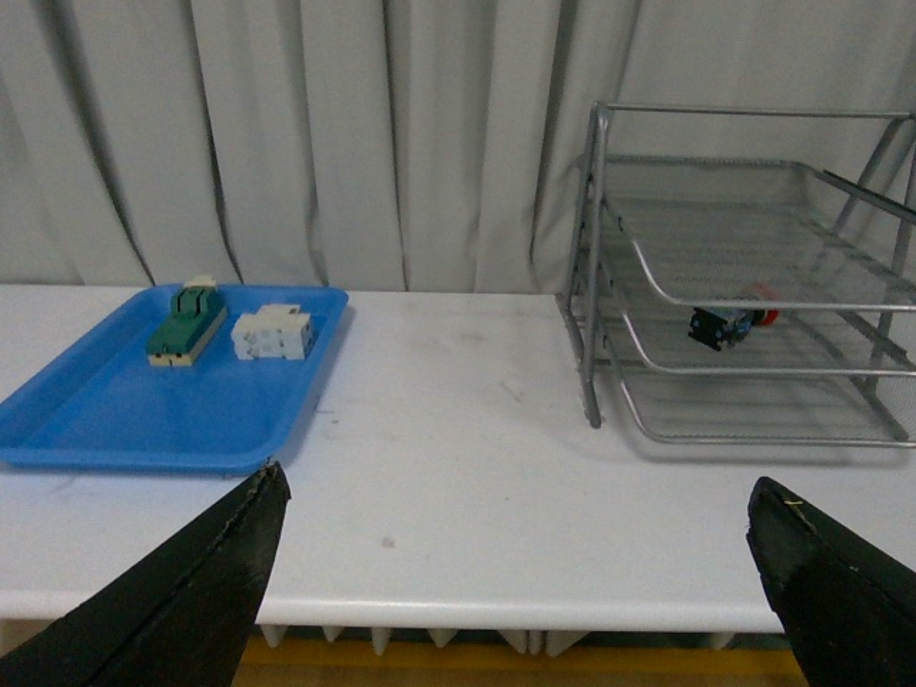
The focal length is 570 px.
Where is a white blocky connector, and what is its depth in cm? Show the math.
Location: (274, 331)
Edges: (232, 332), (312, 332)
Size in the image = 312 − 232 = 80 px
Real size ≈ 8.5 cm
Depth = focal length × real size ÷ size in the image = 570 × 8.5 ÷ 80 = 60.6 cm
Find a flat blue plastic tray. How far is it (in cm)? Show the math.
Location: (102, 415)
Edges: (35, 375), (316, 381)
Size in the image = √((316 − 35)² + (381 − 375)²) = 281 px
Real size ≈ 27.5 cm
Depth = focal length × real size ÷ size in the image = 570 × 27.5 ÷ 281 = 55.8 cm
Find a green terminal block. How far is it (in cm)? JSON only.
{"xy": [185, 322], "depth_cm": 63.6}
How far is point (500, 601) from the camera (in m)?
0.38
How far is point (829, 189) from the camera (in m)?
0.64
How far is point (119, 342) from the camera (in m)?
0.64
